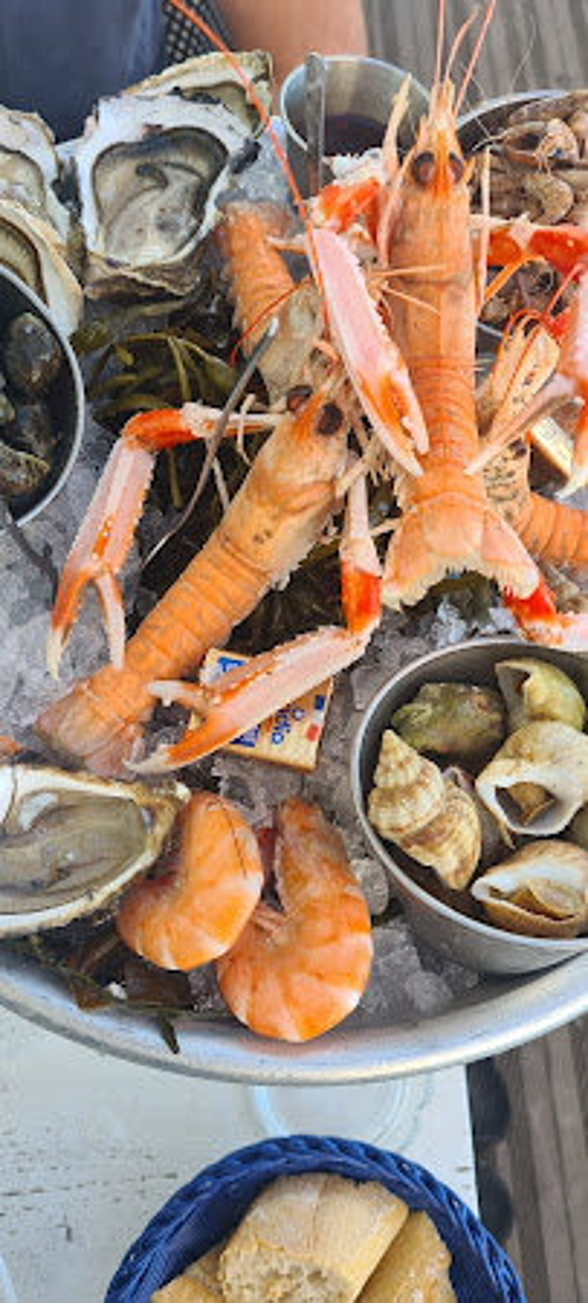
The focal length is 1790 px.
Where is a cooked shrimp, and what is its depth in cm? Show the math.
Pixel: (302, 936)
Edge pixels: (282, 1038), (317, 806)
Span in pixels = √((317 - 282)² + (1038 - 806)²) = 235 px
Real span ≈ 8.2 cm
Depth = focal length × real span / span in pixels = 1790 × 8.2 / 235 = 62.5 cm
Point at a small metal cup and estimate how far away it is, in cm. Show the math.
Pixel: (349, 97)
Edge pixels: (285, 128), (418, 82)
Span in pixels = √((418 - 285)² + (128 - 82)²) = 141 px
Real span ≈ 6.0 cm
Depth = focal length × real span / span in pixels = 1790 × 6.0 / 141 = 76.2 cm
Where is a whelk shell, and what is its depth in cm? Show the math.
Pixel: (424, 812)
Edge pixels: (380, 751), (470, 875)
Span in pixels = √((470 - 380)² + (875 - 751)²) = 153 px
Real span ≈ 5.3 cm
Depth = focal length × real span / span in pixels = 1790 × 5.3 / 153 = 62.0 cm
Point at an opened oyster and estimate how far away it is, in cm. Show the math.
Pixel: (152, 189)
Edge pixels: (117, 291), (183, 99)
Span in pixels = √((183 - 117)² + (291 - 99)²) = 203 px
Real span ≈ 8.2 cm
Depth = focal length × real span / span in pixels = 1790 × 8.2 / 203 = 72.3 cm
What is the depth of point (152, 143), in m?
0.723
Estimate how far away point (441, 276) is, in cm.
63.2
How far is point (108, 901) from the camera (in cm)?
61.8
